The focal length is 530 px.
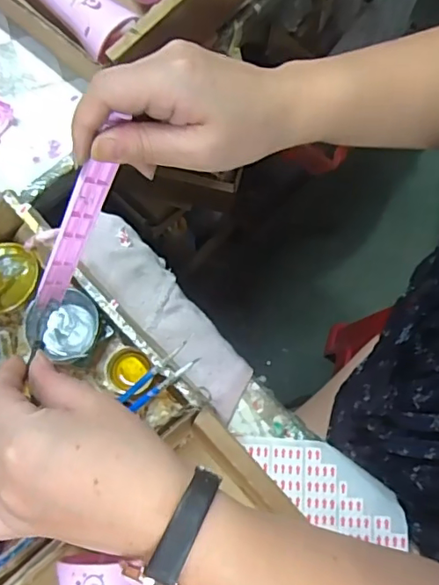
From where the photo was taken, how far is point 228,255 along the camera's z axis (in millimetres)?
1119

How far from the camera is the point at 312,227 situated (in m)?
1.141

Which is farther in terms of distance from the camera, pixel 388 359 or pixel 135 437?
pixel 388 359

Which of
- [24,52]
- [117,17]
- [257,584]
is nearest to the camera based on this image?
[257,584]

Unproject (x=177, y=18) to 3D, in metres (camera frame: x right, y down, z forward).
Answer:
(-0.031, -0.199, 0.396)

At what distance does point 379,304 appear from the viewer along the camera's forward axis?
44.31 inches

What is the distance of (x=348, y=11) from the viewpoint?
96.2 cm

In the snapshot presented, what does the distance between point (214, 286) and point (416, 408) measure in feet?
2.479

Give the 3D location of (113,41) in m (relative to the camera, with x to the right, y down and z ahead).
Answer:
(-0.075, -0.178, 0.385)

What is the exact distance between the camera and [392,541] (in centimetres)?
33.8

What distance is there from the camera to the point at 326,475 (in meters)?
0.351

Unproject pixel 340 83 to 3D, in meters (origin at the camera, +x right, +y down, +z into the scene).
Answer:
(0.068, -0.118, 0.310)

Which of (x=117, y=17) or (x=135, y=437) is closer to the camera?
(x=135, y=437)

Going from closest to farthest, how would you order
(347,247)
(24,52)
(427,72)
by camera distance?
(427,72) < (24,52) < (347,247)

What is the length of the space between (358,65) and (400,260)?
0.863m

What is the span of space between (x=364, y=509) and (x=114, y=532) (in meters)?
0.184

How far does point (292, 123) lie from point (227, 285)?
2.660 feet

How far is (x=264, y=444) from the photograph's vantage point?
35.7 cm

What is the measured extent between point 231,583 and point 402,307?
14.62 inches

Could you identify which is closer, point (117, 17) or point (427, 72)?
point (427, 72)

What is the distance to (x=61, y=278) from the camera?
33.1 centimetres

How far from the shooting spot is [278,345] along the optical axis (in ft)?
3.578

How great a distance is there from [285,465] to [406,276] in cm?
85.7
